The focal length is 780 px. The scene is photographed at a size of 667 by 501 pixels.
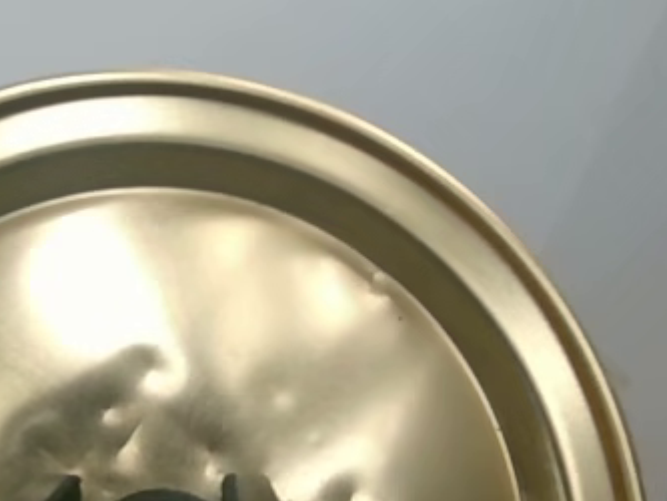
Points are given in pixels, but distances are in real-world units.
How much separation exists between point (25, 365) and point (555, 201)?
0.477m

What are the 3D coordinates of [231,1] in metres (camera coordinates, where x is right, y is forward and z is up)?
(-0.057, 0.438, 0.137)

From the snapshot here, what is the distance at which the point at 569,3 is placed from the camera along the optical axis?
53.3 centimetres

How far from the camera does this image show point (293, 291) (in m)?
0.147

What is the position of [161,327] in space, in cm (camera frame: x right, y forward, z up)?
(-3.2, 14.1, -1.4)

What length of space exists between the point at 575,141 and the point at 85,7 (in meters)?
0.335

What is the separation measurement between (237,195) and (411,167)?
0.033 m

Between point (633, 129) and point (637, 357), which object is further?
point (637, 357)

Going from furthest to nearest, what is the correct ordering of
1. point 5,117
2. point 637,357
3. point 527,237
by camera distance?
point 637,357 → point 527,237 → point 5,117

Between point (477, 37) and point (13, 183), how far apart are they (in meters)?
0.417

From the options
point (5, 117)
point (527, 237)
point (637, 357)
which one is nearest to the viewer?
point (5, 117)

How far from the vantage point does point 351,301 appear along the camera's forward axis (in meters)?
0.149

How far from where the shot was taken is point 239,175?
0.481 feet

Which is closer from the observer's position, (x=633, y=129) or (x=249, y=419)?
(x=249, y=419)

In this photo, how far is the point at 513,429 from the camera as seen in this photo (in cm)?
14.5

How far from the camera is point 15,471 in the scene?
13.0cm

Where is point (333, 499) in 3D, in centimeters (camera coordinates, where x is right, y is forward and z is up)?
(0.0, 13.8, -4.5)

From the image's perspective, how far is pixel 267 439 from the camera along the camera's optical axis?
0.458 ft

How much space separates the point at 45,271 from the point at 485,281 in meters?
0.081

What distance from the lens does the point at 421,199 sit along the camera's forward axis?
0.478 ft

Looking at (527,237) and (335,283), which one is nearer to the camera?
(335,283)

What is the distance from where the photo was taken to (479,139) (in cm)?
52.7

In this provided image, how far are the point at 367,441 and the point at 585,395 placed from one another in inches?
1.53
